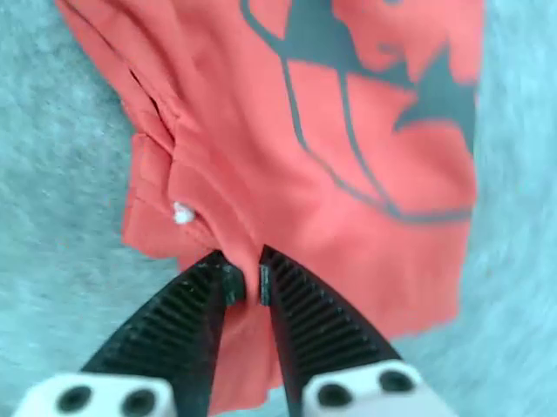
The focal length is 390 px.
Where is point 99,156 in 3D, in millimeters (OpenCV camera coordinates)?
(-72, -21, 158)

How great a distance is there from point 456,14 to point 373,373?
11.6cm

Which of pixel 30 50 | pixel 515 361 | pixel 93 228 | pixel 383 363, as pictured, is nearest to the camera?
pixel 383 363

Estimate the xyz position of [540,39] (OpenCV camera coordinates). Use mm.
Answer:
(94, -60, 141)

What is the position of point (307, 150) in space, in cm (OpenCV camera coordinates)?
(1.1, -2.2, 15.0)

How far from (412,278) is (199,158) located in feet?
0.352

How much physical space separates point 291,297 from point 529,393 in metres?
0.198

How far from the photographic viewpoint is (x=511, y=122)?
0.155 metres

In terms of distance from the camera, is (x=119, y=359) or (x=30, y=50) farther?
(x=30, y=50)

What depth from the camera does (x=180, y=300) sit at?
4.07 inches

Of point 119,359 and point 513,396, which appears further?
point 513,396

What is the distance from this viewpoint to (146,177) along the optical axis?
14.7 centimetres

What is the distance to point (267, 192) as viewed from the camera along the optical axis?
155 millimetres

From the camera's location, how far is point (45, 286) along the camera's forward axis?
0.616 feet

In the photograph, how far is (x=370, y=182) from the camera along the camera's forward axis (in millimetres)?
159

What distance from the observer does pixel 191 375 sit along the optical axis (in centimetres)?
8.3

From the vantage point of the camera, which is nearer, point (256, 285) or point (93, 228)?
point (256, 285)

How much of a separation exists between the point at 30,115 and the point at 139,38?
0.055 m

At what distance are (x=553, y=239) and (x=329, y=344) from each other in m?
0.143

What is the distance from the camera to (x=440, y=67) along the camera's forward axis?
138mm

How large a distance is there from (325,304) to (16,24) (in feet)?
0.458

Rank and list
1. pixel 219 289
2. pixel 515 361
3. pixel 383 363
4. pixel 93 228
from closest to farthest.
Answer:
pixel 383 363 < pixel 219 289 < pixel 93 228 < pixel 515 361

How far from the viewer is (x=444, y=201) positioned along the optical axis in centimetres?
16.2
